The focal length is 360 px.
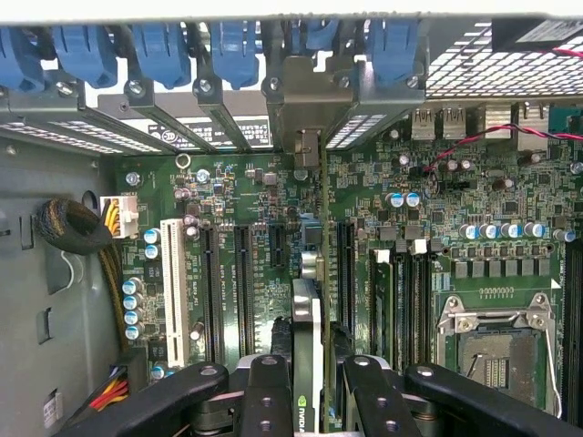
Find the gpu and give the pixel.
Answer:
[309,345]

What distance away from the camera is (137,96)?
0.344 ft

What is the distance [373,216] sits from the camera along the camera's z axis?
0.715 ft

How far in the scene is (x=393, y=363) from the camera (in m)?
0.222

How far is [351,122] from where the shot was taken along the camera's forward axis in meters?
0.132

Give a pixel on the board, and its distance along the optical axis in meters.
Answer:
(228, 181), 0.215 meters

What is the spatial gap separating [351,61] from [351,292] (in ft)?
0.476

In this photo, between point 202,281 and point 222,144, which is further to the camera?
point 202,281

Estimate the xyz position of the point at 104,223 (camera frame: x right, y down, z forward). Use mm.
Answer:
(-95, 0, 181)

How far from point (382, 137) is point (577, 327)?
0.173 metres

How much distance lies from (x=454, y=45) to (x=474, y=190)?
126 millimetres

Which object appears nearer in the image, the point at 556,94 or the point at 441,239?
the point at 556,94

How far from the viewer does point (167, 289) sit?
0.206 meters

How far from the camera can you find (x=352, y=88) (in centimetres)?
10.7

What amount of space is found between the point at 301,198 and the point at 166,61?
0.437 ft

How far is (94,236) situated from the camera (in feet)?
0.551

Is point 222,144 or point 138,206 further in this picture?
point 138,206

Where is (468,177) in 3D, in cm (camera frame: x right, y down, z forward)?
(10.9, -2.8, 21.8)

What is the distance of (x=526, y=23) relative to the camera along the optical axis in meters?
0.076
